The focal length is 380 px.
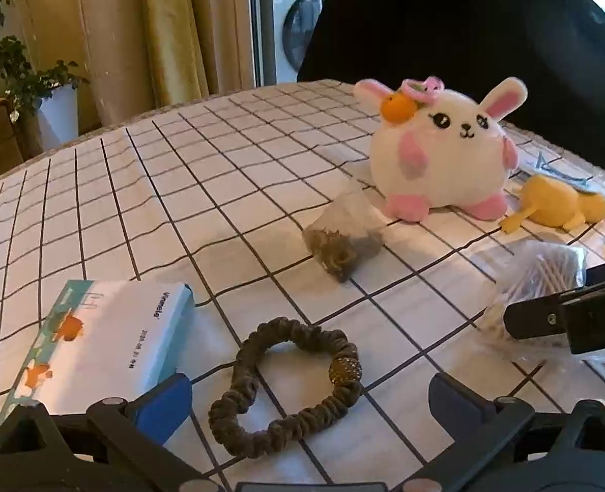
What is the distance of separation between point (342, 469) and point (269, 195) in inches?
8.49

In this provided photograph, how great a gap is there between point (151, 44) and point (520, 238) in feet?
4.931

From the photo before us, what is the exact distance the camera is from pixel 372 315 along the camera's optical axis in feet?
0.666

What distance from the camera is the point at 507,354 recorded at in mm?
176

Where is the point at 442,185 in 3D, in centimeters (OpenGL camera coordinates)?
(9.4, 4.3, -24.4)

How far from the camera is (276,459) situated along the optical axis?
0.142 meters

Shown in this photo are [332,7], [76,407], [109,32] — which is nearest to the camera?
[76,407]

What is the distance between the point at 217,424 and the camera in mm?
138

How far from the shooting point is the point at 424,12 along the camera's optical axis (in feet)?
1.782

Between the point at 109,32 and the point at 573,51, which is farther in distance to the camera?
the point at 109,32

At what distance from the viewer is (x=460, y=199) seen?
0.256 m

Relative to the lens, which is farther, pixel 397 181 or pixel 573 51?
pixel 573 51

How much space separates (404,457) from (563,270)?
0.478 feet

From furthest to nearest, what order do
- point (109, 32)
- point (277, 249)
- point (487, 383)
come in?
1. point (109, 32)
2. point (277, 249)
3. point (487, 383)

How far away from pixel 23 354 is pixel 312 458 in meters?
0.186

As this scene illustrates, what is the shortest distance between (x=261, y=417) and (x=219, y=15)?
1554 mm

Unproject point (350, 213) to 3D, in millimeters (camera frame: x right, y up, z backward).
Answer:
(35, 24, -279)

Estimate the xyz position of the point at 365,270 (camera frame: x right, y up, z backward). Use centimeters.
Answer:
(3.8, -1.5, -23.2)

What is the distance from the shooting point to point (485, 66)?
519 millimetres

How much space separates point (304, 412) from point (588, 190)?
296 millimetres

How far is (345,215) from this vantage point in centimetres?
27.5

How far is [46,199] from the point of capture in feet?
1.097
